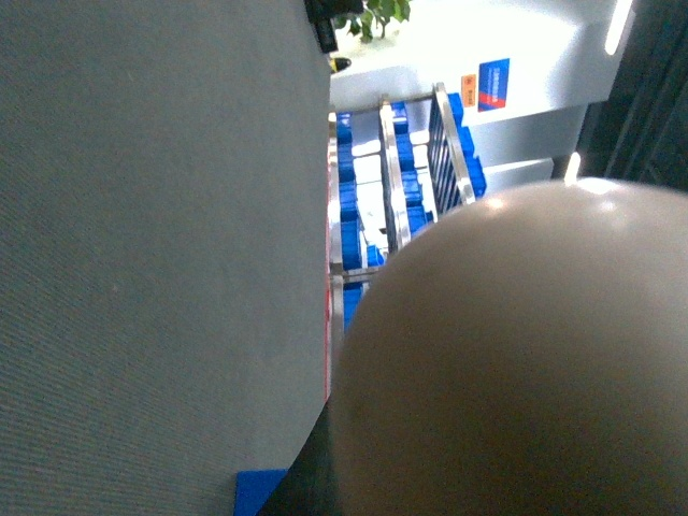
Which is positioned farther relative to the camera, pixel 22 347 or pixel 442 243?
pixel 22 347

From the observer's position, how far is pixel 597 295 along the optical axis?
65mm

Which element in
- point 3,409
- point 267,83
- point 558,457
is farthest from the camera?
point 267,83

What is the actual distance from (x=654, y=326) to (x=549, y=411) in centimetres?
1.9

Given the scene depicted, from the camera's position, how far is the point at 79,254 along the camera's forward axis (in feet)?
0.748

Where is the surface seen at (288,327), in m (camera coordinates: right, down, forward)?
(-0.091, 0.082, 0.601)

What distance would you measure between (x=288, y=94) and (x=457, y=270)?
724 millimetres

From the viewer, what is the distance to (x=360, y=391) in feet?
0.257

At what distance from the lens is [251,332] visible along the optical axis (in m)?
0.462

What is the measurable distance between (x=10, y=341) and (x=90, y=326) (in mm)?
46

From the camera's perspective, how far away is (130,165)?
0.914ft

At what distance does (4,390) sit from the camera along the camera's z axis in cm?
18.1

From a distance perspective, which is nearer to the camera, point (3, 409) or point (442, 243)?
point (442, 243)

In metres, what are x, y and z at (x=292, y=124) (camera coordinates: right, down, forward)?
(-0.105, -0.247, 0.736)

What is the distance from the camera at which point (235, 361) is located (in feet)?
1.361

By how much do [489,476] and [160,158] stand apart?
1.048 ft

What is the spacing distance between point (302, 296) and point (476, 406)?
642 millimetres

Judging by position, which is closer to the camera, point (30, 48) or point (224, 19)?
point (30, 48)

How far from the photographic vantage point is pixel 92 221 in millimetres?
240

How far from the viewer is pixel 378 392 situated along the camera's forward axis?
0.075 meters

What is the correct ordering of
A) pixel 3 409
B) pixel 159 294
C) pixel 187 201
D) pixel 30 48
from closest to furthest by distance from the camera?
pixel 3 409, pixel 30 48, pixel 159 294, pixel 187 201

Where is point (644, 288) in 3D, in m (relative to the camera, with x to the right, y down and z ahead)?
(0.043, 0.003, 0.064)

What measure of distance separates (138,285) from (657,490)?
0.282 metres
